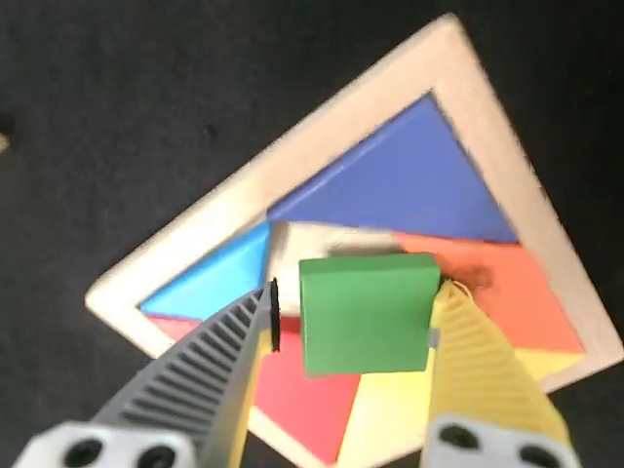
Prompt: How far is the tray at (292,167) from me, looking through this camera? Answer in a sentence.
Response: The camera depth at the tray at (292,167) is 0.110 meters.

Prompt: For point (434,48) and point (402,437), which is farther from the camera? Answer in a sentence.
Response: Comparing how far point (434,48) and point (402,437) are from the camera, the farther is point (402,437).

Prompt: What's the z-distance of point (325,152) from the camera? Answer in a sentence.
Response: Measured from the camera, point (325,152) is 0.108 meters away.

